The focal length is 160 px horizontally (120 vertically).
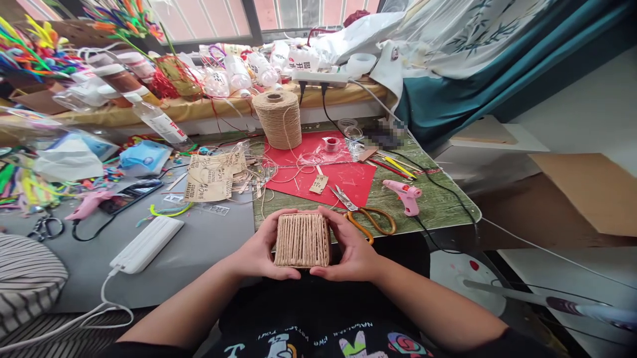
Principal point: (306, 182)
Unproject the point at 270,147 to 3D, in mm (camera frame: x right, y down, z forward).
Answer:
(-132, -171, 571)

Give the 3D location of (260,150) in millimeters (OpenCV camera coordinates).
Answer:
(-165, -152, 559)

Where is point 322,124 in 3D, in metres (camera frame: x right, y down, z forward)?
(0.064, -0.314, 0.641)

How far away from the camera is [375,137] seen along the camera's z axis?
1.816ft

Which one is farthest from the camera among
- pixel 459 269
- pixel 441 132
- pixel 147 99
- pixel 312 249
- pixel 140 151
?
pixel 459 269

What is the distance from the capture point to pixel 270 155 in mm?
539

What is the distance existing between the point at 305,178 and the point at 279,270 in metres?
0.321

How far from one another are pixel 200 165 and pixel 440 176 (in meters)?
0.746

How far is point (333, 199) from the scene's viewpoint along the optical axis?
43.5 cm

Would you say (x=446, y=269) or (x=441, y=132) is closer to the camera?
(x=441, y=132)

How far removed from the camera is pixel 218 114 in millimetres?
515

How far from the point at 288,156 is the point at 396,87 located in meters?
0.440

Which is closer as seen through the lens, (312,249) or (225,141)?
(312,249)

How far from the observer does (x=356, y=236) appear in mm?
233

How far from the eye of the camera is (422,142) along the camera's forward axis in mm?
691

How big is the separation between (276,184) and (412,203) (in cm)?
36.2

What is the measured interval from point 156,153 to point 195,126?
219mm

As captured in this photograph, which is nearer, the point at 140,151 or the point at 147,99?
the point at 147,99

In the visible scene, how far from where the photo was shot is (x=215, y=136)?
612mm

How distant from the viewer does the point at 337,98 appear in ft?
1.651

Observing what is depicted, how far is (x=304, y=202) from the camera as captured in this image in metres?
0.441

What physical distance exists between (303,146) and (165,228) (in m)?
0.497

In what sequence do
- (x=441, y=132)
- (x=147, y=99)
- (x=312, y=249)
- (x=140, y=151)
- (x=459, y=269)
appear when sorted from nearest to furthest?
(x=312, y=249) < (x=147, y=99) < (x=140, y=151) < (x=441, y=132) < (x=459, y=269)
